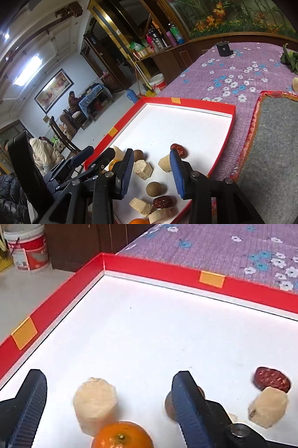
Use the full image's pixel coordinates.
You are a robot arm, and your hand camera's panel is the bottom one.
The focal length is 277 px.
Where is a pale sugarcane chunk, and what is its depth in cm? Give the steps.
Pixel: (96, 411)
Edges: (76, 418), (116, 389)
Apparent size = √((116 - 76)² + (418 - 389)²) = 49 px
True size ≈ 2.9 cm
Depth = focal length · true size / apparent size = 277 · 2.9 / 49 = 16.4 cm
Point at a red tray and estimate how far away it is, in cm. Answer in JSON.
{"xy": [210, 281], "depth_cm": 26.5}
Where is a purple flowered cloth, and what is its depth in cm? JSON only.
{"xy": [269, 243], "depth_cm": 39.9}
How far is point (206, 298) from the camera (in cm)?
27.3
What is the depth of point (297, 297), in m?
0.227
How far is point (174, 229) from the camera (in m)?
0.423
